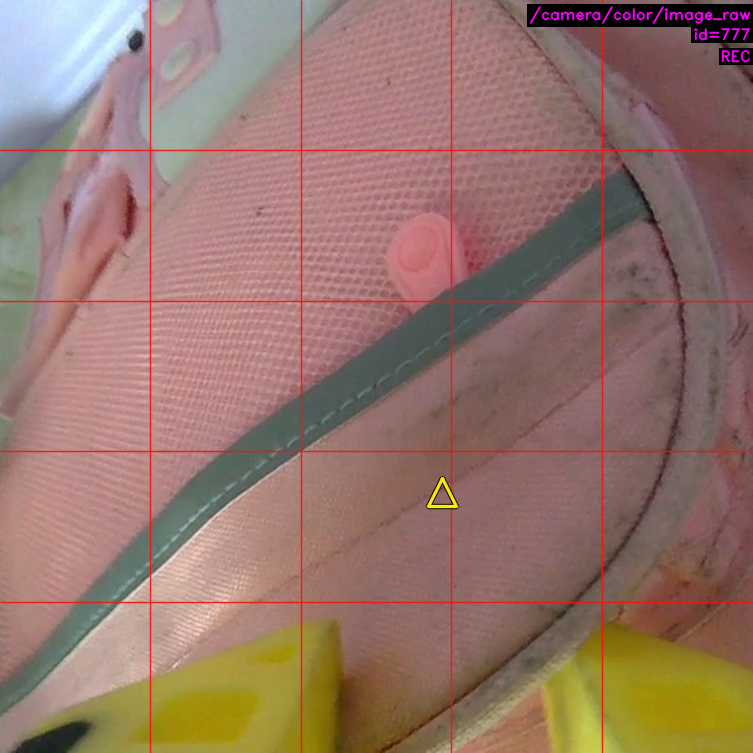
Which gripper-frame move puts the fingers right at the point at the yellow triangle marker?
right by 0.0 cm, up by 1.7 cm and forward by 1.5 cm

